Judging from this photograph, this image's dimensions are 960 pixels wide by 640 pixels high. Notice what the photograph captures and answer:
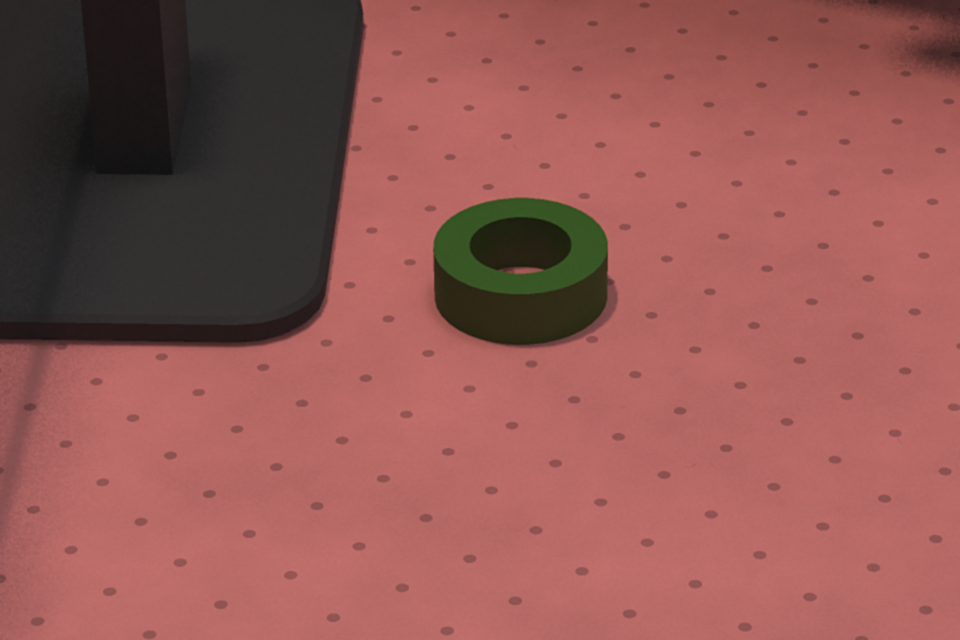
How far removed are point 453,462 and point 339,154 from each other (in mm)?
162

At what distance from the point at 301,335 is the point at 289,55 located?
155 millimetres

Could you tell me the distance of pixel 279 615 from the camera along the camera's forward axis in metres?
0.950

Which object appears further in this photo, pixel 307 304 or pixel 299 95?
pixel 299 95

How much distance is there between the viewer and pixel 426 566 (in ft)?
3.172

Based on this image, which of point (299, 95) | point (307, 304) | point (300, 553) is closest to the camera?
point (300, 553)

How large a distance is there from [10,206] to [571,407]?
0.673ft

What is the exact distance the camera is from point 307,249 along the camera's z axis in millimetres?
1083

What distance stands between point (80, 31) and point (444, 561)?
31.4 centimetres

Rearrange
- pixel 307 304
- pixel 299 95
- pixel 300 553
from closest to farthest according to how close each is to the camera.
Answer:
pixel 300 553 → pixel 307 304 → pixel 299 95

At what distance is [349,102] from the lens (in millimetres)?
1160

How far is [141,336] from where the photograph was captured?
1.057 m

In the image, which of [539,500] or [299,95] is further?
[299,95]

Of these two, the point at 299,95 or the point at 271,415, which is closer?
the point at 271,415

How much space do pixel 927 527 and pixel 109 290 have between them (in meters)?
0.267

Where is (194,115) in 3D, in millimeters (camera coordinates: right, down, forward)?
(-96, -69, 1151)

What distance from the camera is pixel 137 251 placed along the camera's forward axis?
1.083 m

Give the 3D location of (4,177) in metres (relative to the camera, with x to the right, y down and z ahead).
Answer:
(-0.156, -0.047, 1.120)

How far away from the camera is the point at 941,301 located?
1.072 m

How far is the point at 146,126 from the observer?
3.642ft

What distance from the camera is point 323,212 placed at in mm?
1100

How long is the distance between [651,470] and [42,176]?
245 millimetres

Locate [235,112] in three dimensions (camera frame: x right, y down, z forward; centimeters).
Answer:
(-8.2, -7.0, 115.2)
